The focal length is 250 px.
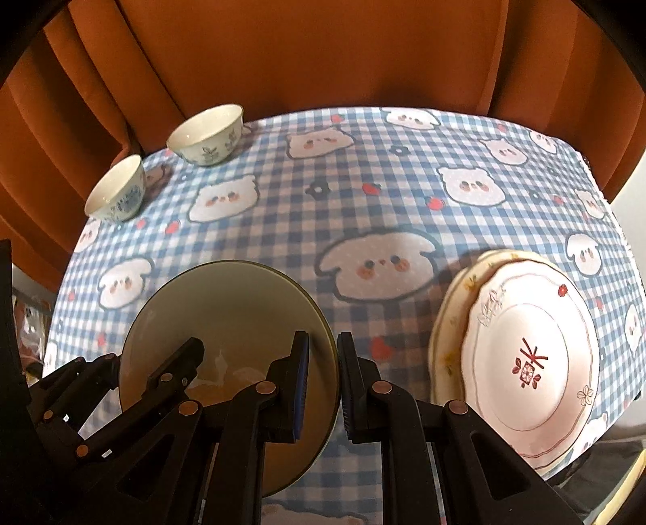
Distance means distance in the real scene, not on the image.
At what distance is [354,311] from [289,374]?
0.140 meters

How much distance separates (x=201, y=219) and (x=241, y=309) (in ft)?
0.677

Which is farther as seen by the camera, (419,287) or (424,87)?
(424,87)

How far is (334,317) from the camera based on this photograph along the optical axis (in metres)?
0.217

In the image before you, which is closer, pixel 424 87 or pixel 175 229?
pixel 175 229

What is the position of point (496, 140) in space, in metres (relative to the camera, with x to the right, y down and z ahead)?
(0.335, -0.260, 0.331)

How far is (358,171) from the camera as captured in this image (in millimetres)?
300

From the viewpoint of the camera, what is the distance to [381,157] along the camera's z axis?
1.022 feet

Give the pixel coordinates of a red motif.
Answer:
(528, 366)

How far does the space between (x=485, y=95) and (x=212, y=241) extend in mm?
546

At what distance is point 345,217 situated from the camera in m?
0.266

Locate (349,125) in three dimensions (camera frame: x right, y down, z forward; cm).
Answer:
(4.8, -25.3, 35.9)

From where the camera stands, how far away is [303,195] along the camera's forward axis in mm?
288

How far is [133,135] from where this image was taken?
33.8 centimetres

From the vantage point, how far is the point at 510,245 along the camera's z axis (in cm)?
23.1

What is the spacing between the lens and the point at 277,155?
1.096 feet

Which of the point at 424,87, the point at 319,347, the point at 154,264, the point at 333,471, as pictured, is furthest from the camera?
the point at 424,87

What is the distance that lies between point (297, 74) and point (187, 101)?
0.209m
